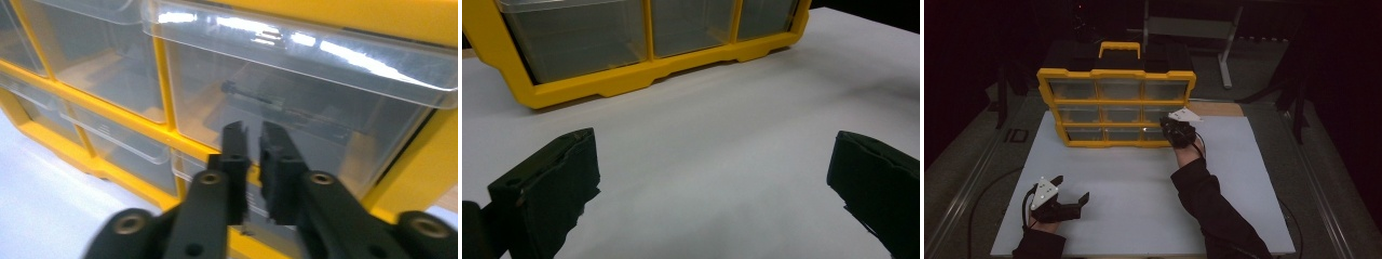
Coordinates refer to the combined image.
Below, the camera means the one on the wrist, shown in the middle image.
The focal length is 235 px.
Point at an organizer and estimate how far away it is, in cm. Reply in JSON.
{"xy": [624, 81], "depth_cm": 25.2}
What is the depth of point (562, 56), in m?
0.220
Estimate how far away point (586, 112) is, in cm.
23.2
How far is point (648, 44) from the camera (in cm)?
25.5
